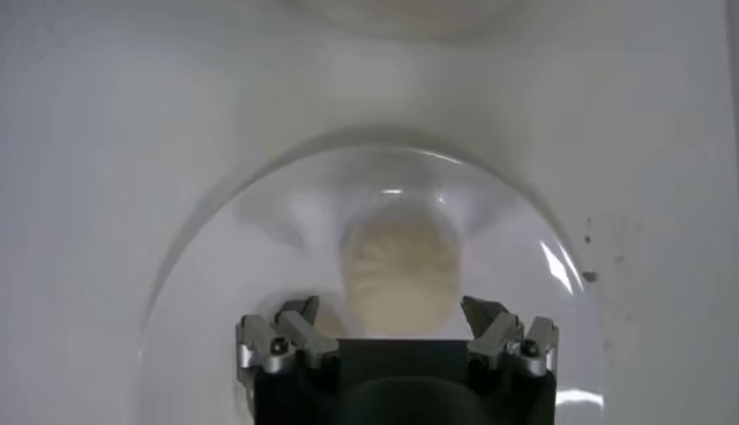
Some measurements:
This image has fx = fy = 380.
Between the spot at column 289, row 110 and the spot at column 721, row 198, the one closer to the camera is the spot at column 289, row 110.
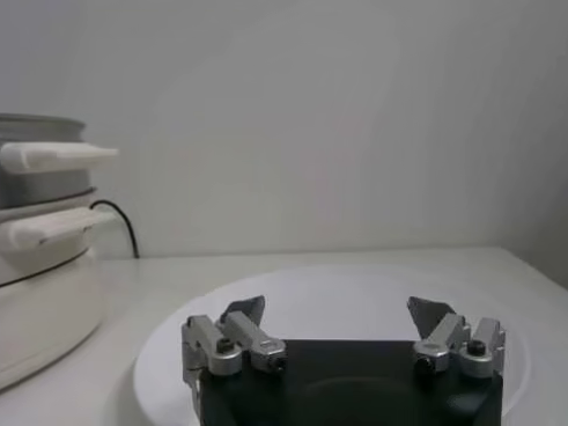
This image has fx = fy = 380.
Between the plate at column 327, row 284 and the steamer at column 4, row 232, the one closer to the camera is the steamer.
